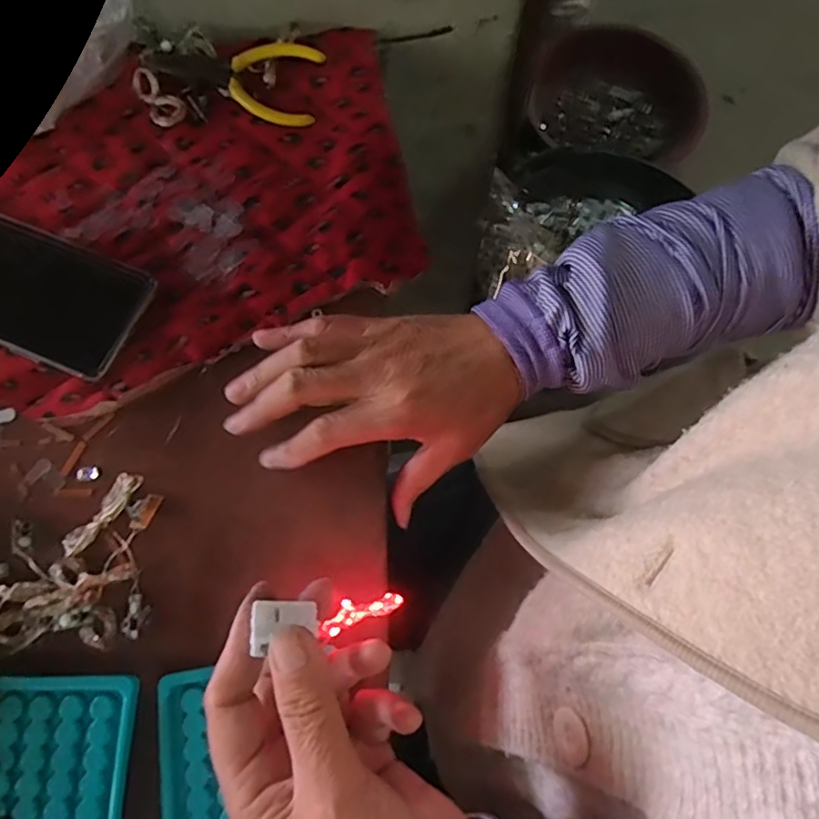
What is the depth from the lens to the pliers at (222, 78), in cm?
40.0
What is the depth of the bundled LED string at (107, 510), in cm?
33.1
